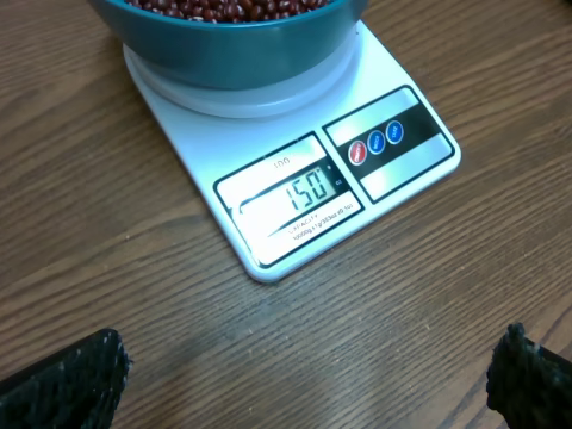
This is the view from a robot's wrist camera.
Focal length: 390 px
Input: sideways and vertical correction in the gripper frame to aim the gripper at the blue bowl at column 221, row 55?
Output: 1.6 inches left; 2.4 inches up
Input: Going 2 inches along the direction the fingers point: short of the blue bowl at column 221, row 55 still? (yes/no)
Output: Yes
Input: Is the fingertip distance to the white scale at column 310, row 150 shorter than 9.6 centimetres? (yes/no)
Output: No
